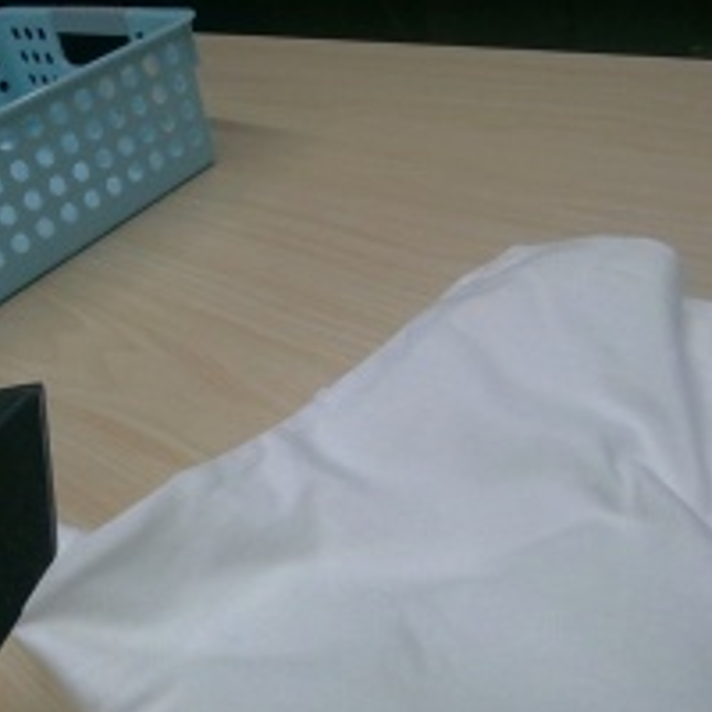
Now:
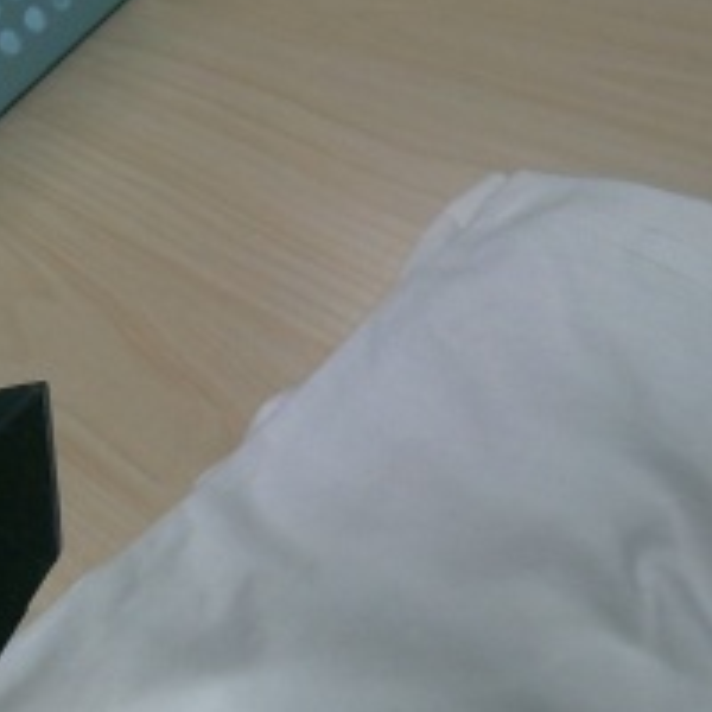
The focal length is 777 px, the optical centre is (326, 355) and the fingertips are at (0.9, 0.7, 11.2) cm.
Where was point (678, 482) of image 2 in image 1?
[644, 410]
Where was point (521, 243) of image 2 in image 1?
[519, 273]
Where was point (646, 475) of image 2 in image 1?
[619, 406]
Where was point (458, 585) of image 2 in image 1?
[479, 482]
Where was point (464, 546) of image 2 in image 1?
[482, 457]
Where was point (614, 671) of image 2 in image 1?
[603, 530]
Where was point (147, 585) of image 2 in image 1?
[230, 483]
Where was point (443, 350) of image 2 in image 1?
[462, 336]
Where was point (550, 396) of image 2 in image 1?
[542, 358]
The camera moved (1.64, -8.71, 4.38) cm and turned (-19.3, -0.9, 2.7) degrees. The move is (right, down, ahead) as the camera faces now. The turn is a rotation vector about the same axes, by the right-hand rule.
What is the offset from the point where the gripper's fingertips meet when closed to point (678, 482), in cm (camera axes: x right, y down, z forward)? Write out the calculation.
Same point in image 1: (644, 410)
Lens distortion: small
Without the rotation = (644, 410) rotated by (19.3, 0.9, -2.7) degrees = (667, 126)
Shift in y = 126 - 482 = -356 px
Pixels from centre = 126 - 355 = -229 px
Depth = (focal length * move down - pixels from centre * move ahead) / shift = (777 * (-8.71) - (-229) * 4.38) / (-356) = (-6767.67 - (-1003.02)) / (-356) = -5764.65 / (-356) = 16.2 cm
Right of the camera = (x - centre x) * depth / focal length = (678 - 326) * 16.2 / 777 = 7.3 cm
Down from the camera = (y - centre y) * depth / focal length = (482 - 355) * 16.2 / 777 = 2.6 cm
From the fingertips = (right, down, depth) - fingertips = (7.3, 2.6, 16.2) - (0.9, 0.7, 11.2) = (6.4, 1.9, 5.0) cm
If I closed now, would that point be between the fingertips? no
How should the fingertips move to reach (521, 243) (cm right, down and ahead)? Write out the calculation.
Same point in image 1: (519, 273)
Lens distortion: small
Without the rotation = (519, 273) rotated by (19.3, 0.9, -2.7) degrees = (542, -24)
Shift in y = -24 - 243 = -267 px
Pixels from centre = -24 - 355 = -379 px
Depth = (focal length * move down - pixels from centre * move ahead) / shift = (777 * (-8.71) - (-379) * 4.38) / (-267) = (-6767.67 - (-1660.02)) / (-267) = -5107.65 / (-267) = 19.1 cm
Right of the camera = (x - centre x) * depth / focal length = (521 - 326) * 19.1 / 777 = 4.8 cm
Down from the camera = (y - centre y) * depth / focal length = (243 - 355) * 19.1 / 777 = -2.8 cm
From the fingertips = (right, down, depth) - fingertips = (4.8, -2.8, 19.1) - (0.9, 0.7, 11.2) = (3.9, -3.5, 7.9) cm
If I closed now, would that point be between the fingertips? no
